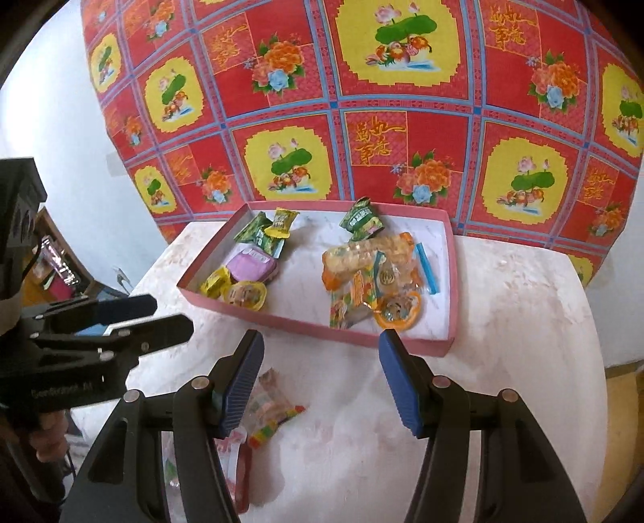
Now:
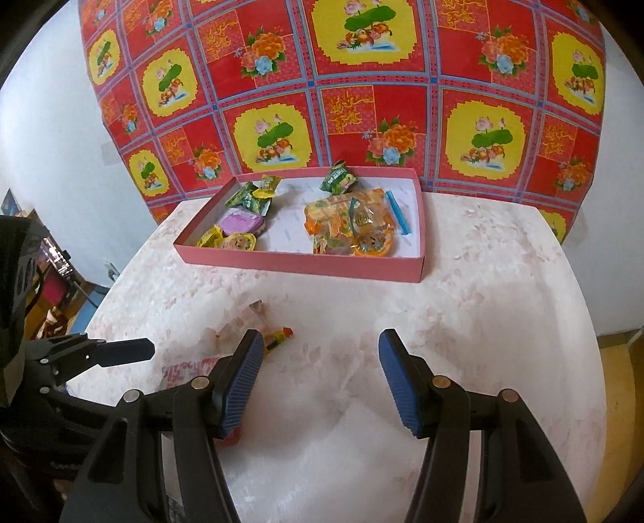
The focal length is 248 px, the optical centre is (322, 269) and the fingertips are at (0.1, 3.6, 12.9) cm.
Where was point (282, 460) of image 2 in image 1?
out of view
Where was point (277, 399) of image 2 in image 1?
[287, 474]
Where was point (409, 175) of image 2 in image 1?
[440, 217]
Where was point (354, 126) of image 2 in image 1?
[382, 158]
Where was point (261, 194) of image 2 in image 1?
[274, 233]
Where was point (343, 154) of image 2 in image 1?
[367, 189]
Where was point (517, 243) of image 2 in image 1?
[548, 304]
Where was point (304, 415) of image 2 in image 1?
[313, 492]
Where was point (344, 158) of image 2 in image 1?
[369, 194]
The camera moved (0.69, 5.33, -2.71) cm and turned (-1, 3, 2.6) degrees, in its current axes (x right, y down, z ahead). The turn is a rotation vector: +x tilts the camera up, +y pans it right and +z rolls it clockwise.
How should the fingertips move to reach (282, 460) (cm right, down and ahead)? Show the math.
Match in image 1: out of view, so can't triangulate
Estimated depth ≈ 13.0 cm
Right of the camera ≈ -2.8 cm
Down from the camera ≈ 13.0 cm
From the fingertips = (right, down, depth) − fingertips = (-2.8, 13.0, 13.0) − (0.1, 3.6, 12.9) = (-2.9, 9.4, 0.1) cm
Would closing now pinch that exact spot? no
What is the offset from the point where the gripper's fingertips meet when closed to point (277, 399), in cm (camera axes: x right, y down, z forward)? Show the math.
Match in image 1: (287, 474)
Lens distortion: too large to triangulate
Estimated depth ≈ 16.2 cm
Right of the camera ≈ -3.3 cm
Down from the camera ≈ 9.5 cm
From the fingertips = (right, down, depth) − fingertips = (-3.3, 9.5, 16.2) − (0.1, 3.6, 12.9) = (-3.4, 5.9, 3.3) cm
Would closing now pinch that exact spot? no
